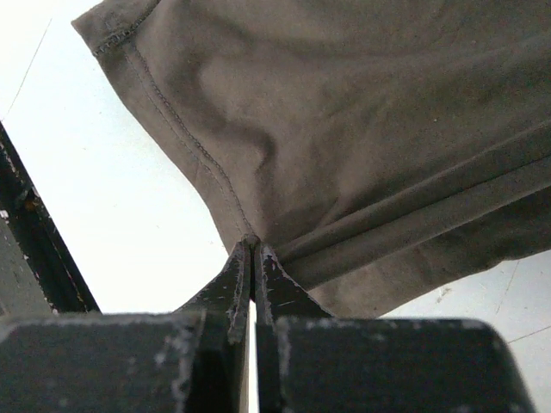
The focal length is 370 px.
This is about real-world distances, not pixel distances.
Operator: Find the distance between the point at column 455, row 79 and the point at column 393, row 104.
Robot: 2.3 centimetres
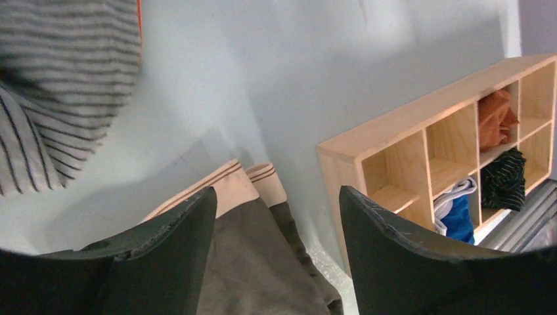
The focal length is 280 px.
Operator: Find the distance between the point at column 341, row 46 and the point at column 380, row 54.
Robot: 4.8 centimetres
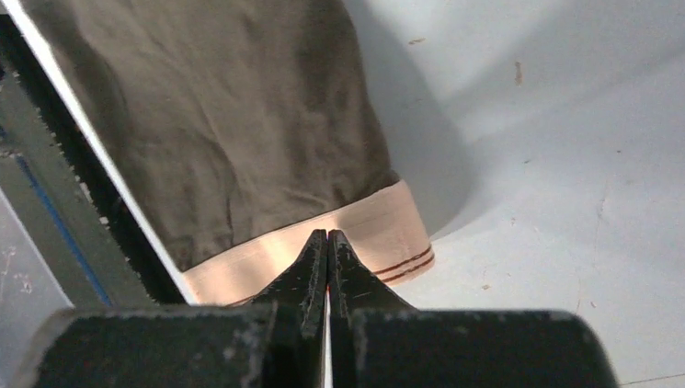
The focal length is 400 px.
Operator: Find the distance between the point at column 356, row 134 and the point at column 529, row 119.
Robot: 6.3 centimetres
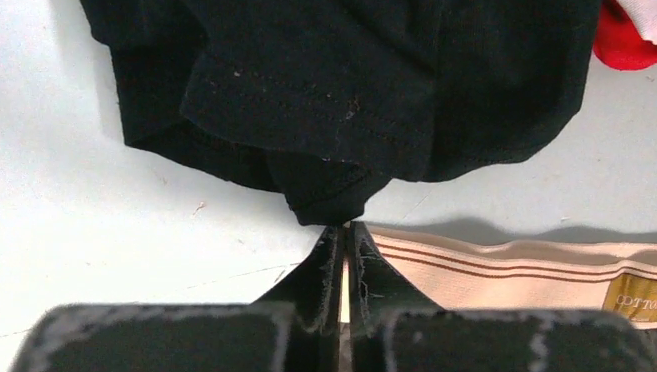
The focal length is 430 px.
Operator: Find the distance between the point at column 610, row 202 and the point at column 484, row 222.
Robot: 6.3 centimetres
